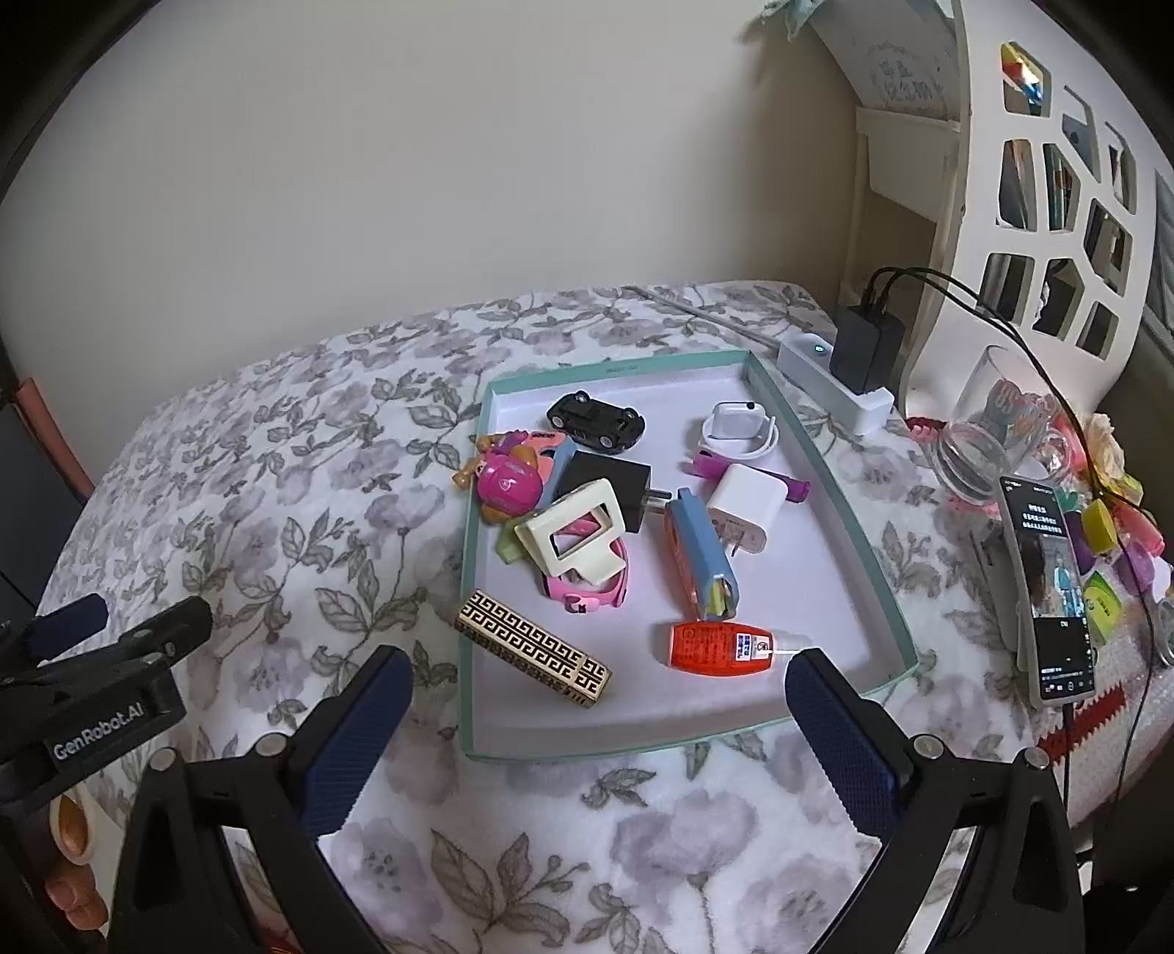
If the photo were read like a map with north at the top, which of the black adapter or the orange bottle @ [716, 646] would be further south?
the orange bottle
Claim one: the black adapter sits left of the black toy car. Claim two: the black adapter sits right of the black toy car. Which claim is false, the second claim or the first claim?
the first claim
Viewed in portrait after an anticlockwise quarter-turn, does the black adapter lie toward the bottom or top?
top
Suppose the image is a map with north at the bottom. Is the black toy car north of the orange bottle @ [716, 646]?
no
If both were identical tools, which would look larger to this wrist camera, the orange bottle @ [716, 646] or the black toy car?
the orange bottle
If this photo were converted to a disparity image with closer points shown lighter, which would be darker, the orange bottle @ [716, 646] or the black toy car?
the black toy car
